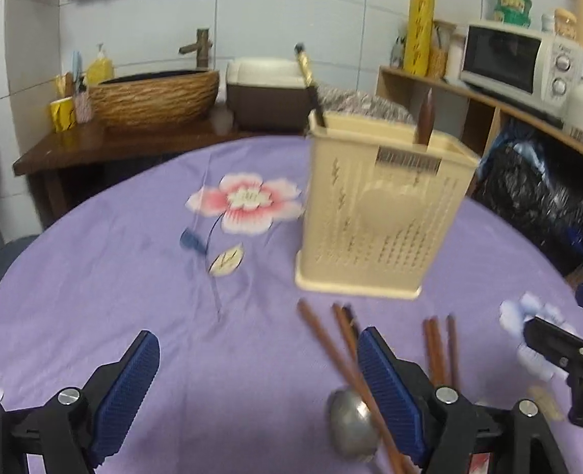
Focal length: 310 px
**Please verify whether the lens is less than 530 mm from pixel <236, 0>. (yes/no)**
no

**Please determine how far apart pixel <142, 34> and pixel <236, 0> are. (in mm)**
359 mm

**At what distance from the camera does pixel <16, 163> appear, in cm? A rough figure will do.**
56 cm

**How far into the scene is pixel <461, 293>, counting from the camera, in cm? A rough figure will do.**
32 cm

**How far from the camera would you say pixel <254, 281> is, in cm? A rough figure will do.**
30 cm

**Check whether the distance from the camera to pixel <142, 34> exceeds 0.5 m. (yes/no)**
yes

